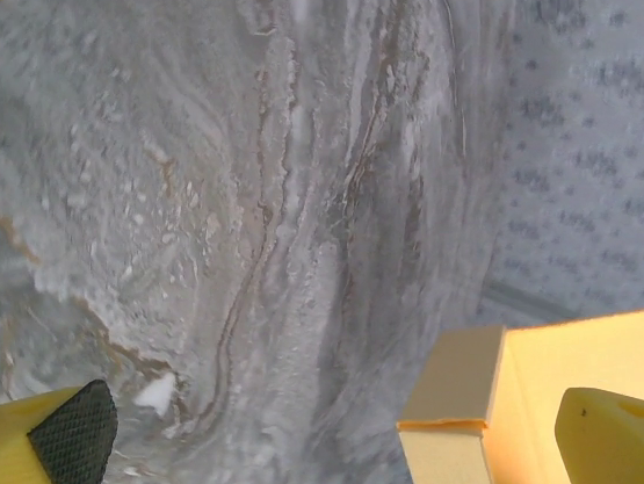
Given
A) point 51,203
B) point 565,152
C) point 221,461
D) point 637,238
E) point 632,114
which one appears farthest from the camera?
point 637,238

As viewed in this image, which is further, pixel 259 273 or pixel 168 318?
pixel 259 273

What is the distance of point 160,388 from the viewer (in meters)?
0.193

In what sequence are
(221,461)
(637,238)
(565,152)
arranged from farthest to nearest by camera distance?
(637,238) → (565,152) → (221,461)

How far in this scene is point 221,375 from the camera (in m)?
0.227

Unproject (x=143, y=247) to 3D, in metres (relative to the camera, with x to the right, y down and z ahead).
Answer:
(-0.063, 0.002, 0.161)

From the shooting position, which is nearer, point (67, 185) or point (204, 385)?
point (67, 185)

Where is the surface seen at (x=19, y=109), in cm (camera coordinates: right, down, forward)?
(-7.6, -3.3, 11.4)

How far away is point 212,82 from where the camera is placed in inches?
6.32

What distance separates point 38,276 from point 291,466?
0.270m

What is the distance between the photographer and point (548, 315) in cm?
79.6

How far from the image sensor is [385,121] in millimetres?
275

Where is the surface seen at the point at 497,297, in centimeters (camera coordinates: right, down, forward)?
(32.4, 10.3, 83.8)

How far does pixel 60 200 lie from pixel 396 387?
0.448 metres

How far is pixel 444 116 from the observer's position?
0.350m

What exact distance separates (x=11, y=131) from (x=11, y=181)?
0.043 ft

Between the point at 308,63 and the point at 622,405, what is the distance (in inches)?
6.73

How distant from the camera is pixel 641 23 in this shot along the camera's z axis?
37.0 centimetres

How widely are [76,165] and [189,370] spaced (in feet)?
0.361

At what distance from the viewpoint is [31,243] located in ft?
0.421

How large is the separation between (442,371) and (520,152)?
0.413m

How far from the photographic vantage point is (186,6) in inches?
5.59
